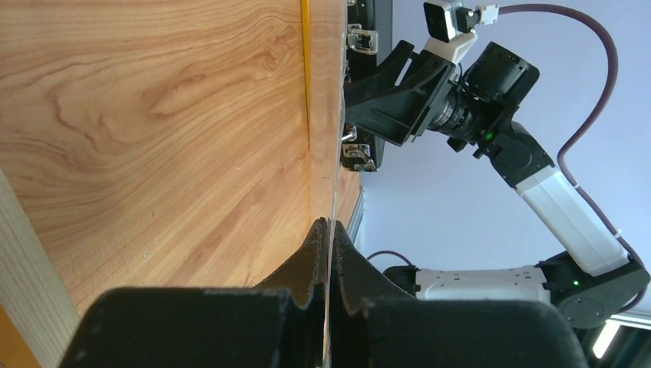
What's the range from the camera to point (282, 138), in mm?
Approximately 311 millimetres.
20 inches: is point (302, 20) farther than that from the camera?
No
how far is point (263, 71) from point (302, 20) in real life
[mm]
That's roughly 106 millimetres.
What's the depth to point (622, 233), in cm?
It's roughly 74.6 centimetres from the lens.
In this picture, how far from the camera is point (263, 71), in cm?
Approximately 26.3 centimetres.
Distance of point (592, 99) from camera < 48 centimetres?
No
